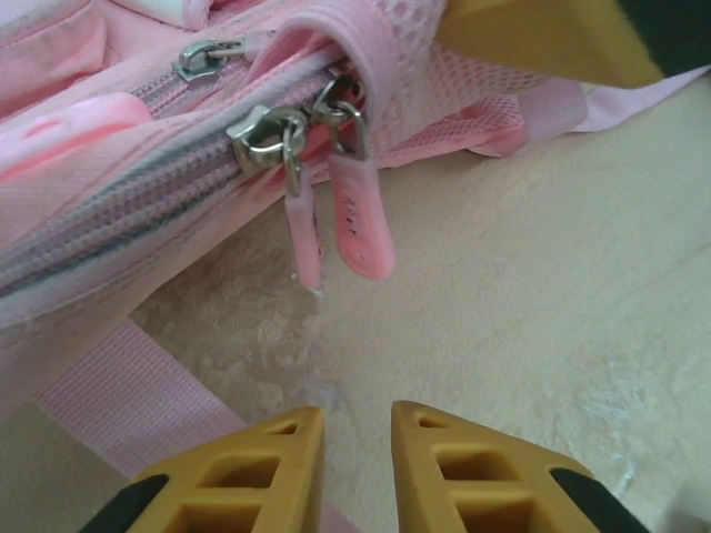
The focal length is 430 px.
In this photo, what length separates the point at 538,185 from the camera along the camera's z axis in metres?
0.21

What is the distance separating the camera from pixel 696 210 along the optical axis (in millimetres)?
203

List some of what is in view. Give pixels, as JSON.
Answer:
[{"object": "pink strap", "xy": [134, 389]}]

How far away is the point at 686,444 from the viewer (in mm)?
153

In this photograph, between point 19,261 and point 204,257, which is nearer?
point 19,261

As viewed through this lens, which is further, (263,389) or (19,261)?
(263,389)

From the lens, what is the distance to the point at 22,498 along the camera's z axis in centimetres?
14.7

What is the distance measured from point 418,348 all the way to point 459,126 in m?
0.09

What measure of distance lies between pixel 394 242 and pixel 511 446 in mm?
132

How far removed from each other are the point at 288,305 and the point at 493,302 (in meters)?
0.09

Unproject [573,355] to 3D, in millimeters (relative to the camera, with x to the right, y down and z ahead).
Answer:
(88, 36, 169)

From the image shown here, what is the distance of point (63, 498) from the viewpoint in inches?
5.77

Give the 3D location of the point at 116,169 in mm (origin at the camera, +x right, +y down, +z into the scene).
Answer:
(-37, -15, 68)

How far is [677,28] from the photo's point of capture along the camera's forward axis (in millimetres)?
60

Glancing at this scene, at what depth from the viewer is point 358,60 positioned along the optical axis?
2.69 inches

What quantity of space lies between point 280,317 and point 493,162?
13.2cm

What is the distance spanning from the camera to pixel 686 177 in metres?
0.21

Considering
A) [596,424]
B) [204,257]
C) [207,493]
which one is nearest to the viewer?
[207,493]
